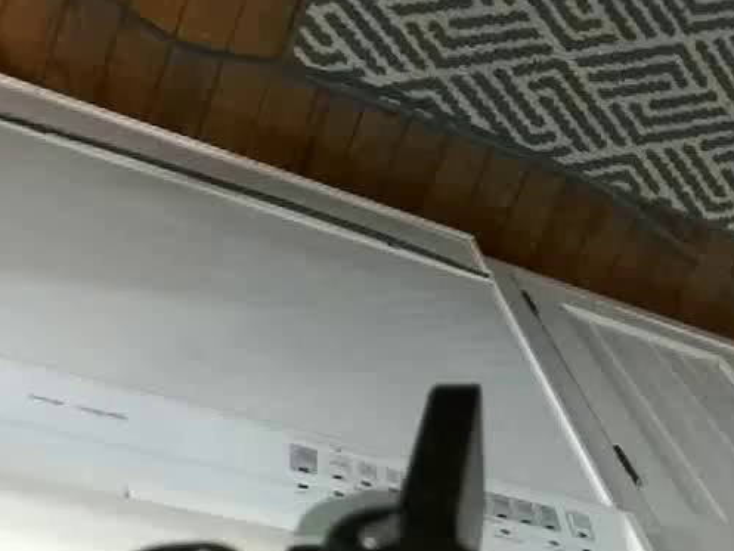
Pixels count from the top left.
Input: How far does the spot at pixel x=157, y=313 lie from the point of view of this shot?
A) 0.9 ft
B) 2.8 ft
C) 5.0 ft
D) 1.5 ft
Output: B)
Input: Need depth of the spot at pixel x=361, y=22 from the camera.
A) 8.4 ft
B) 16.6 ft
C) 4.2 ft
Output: C)
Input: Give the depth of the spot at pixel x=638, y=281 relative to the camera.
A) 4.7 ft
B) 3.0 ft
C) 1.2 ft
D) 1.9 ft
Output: A)
